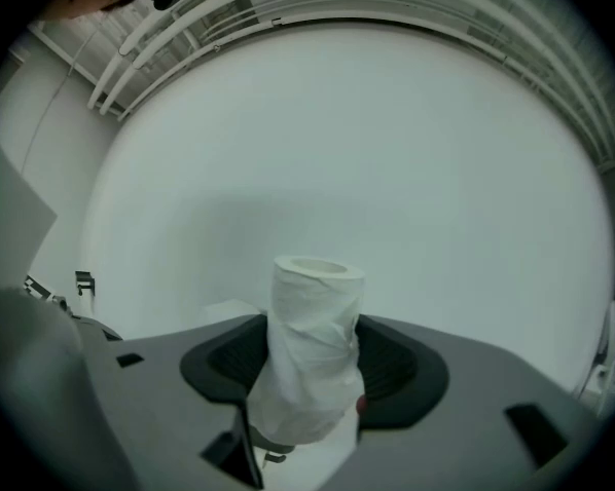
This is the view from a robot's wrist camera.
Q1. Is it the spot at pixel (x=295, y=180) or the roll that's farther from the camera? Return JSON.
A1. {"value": "spot at pixel (x=295, y=180)"}

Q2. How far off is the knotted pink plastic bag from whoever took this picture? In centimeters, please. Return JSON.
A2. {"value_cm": null}

